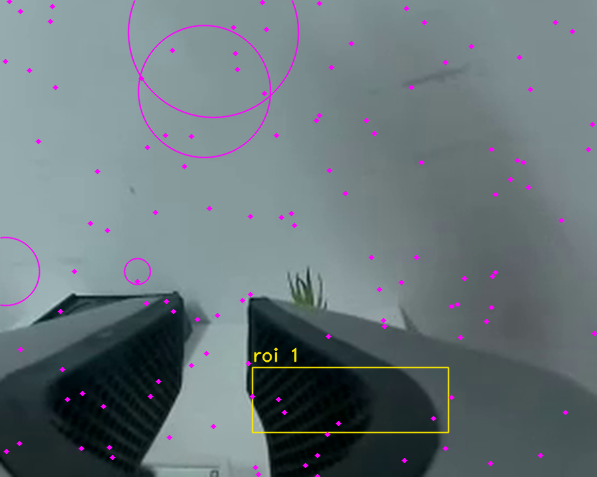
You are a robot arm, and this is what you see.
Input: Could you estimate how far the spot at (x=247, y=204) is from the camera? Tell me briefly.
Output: Somewhere near 49 centimeters.
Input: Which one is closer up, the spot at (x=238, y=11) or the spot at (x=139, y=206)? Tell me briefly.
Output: That's the spot at (x=238, y=11).
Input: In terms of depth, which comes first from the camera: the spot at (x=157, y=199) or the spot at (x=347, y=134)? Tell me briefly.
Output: Should be the spot at (x=347, y=134).
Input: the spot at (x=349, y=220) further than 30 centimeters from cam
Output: yes
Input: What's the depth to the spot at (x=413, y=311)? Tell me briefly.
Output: That's 54 centimeters.
